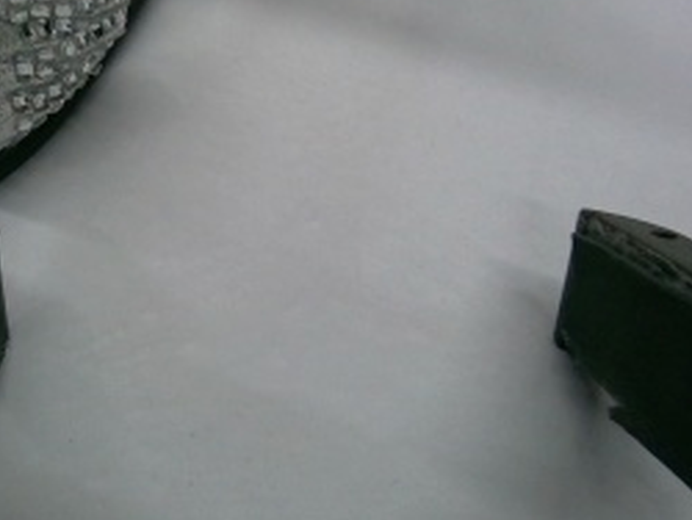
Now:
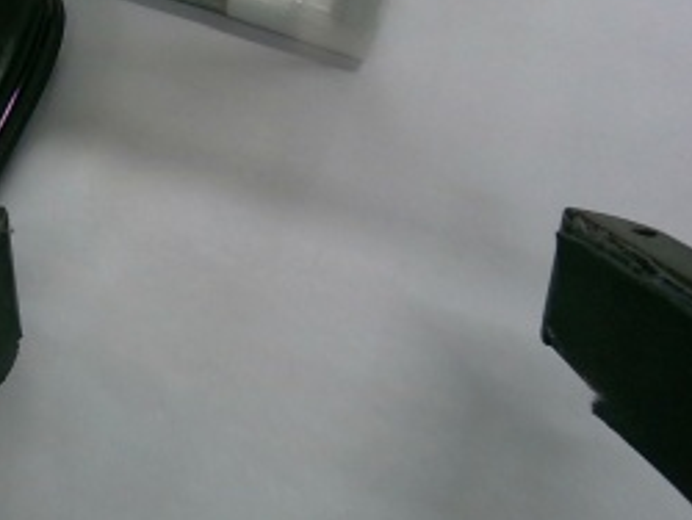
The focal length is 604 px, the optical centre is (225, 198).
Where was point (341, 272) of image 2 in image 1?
[481, 106]
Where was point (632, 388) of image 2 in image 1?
on the gripper
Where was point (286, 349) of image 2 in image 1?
[430, 171]
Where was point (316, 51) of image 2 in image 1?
out of view
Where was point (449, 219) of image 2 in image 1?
[588, 65]
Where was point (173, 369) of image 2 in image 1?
[318, 182]
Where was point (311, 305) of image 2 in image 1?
[452, 133]
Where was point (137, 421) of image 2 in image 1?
[285, 226]
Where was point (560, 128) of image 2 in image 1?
out of view
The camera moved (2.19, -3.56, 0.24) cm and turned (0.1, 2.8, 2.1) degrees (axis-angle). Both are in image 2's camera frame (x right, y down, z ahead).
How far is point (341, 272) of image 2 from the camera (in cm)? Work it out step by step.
In image 1: (481, 106)
Lens distortion: small
Corrected for the turn = (481, 106) rotated by (-0.1, -2.8, -2.1) degrees = (443, 100)
Disparity in y = 100 − 272 = -172 px
Pixels from centre = 100 − 198 = -98 px
Depth = (focal length × move down − pixels from centre × move ahead) ÷ disparity = (604 × (-3.56) − (-98) × 0.24) ÷ (-172) = (-2150.24 − (-23.52)) ÷ (-172) = -2126.72 ÷ (-172) = 12.4 cm
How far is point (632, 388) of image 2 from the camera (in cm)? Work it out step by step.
In image 1: it moves with the camera, so can't triangulate
Estimated depth ≈ 7.4 cm
